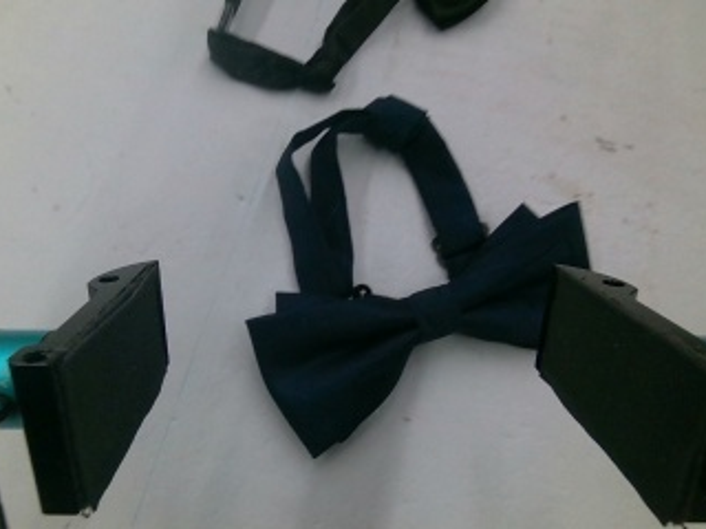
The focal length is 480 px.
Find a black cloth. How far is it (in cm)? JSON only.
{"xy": [338, 336], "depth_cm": 15.9}
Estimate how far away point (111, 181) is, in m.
0.192
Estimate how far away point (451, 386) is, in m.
0.169
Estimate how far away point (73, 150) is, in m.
0.196
